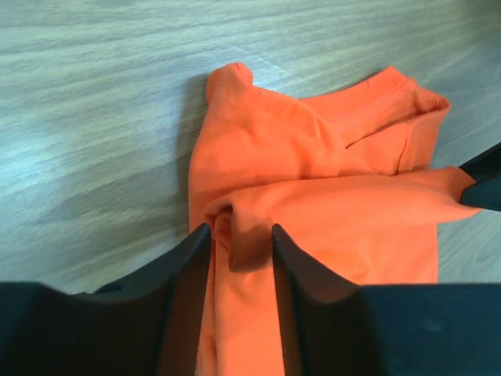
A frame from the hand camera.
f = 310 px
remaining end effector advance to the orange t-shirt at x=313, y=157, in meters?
0.059
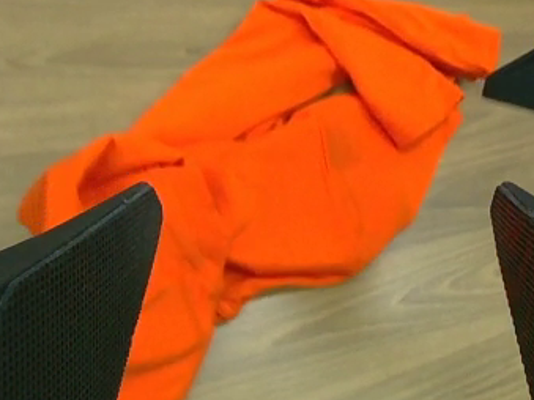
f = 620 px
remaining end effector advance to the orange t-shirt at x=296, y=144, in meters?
0.169
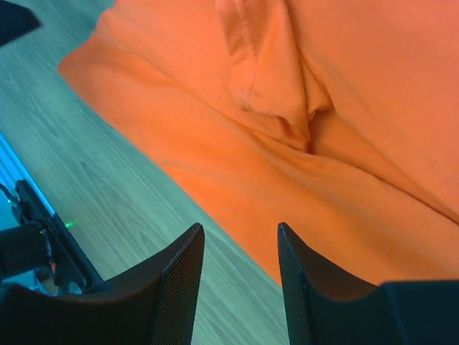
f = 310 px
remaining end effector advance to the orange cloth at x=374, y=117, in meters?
0.059
